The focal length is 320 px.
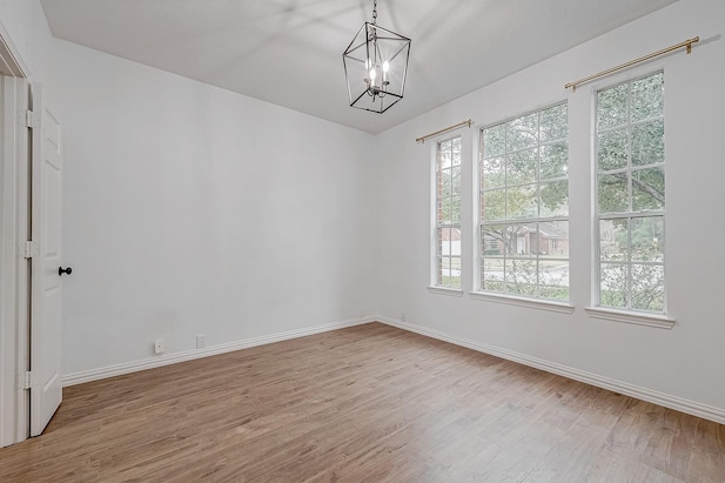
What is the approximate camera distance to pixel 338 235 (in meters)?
4.75

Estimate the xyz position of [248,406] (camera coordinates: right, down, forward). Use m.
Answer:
(-0.86, 1.25, 2.41)

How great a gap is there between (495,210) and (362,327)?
244 cm

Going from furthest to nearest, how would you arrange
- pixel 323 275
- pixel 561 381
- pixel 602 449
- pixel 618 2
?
1. pixel 323 275
2. pixel 561 381
3. pixel 618 2
4. pixel 602 449

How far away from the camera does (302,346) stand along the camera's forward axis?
152 inches

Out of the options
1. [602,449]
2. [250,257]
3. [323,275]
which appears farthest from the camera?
[323,275]

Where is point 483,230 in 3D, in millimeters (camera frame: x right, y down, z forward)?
(1440, -126, 3850)

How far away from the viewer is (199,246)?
3.47 m

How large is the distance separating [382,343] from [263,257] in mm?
1813

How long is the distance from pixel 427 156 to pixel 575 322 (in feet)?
8.56

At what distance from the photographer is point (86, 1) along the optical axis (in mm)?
2351

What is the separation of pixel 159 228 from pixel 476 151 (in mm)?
3607

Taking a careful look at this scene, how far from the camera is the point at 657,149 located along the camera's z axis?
2.62 metres

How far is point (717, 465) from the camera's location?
1800 mm

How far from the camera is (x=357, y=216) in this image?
4981 millimetres

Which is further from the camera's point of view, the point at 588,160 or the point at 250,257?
the point at 250,257

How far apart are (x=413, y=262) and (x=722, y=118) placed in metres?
3.13

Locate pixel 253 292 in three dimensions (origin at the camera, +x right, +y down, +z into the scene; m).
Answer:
(-1.33, 0.61, 3.86)

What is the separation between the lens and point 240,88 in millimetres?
3669

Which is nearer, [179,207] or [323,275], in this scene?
[179,207]

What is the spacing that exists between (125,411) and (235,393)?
0.75 m

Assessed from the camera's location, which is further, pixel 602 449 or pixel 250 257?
pixel 250 257

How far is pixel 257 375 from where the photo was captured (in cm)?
298
